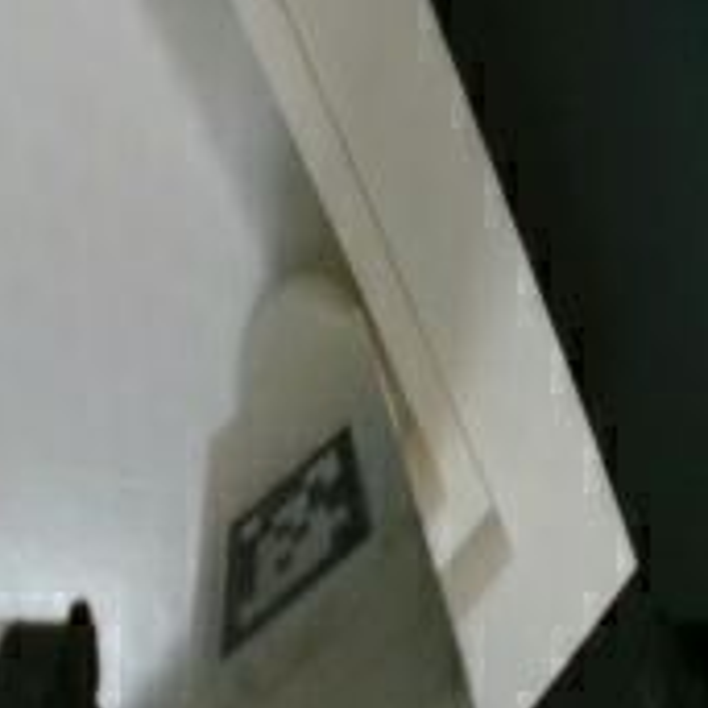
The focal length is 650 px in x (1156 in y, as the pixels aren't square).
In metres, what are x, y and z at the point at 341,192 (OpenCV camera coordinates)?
(-0.002, -0.016, 0.113)

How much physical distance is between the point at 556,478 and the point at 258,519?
6.6 centimetres

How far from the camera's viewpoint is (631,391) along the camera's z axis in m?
0.16

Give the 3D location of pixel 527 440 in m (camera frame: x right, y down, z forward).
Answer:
(0.033, 0.009, 0.128)

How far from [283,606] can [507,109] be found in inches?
3.46

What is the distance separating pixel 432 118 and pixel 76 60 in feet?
0.23

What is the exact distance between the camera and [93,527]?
5.56 inches

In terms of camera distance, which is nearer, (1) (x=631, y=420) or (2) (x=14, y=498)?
(2) (x=14, y=498)

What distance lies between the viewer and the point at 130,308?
0.440ft

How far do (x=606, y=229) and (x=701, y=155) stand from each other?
0.02m

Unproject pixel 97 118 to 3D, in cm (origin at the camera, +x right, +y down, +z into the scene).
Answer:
(-5.1, -2.6, 12.6)

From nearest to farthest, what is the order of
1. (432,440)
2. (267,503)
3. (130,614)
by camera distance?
(267,503) < (432,440) < (130,614)

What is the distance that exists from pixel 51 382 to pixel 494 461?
0.09 metres

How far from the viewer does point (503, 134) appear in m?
0.14

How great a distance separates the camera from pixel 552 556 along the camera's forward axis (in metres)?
0.13

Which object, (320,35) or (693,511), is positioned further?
(693,511)

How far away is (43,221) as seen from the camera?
0.13 m

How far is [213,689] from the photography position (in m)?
0.07

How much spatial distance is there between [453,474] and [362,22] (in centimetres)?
5.1

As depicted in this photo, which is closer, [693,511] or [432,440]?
[432,440]

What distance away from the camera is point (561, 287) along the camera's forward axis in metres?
0.15

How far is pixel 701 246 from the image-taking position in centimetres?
15.3

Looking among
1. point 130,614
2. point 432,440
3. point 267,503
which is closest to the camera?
point 267,503
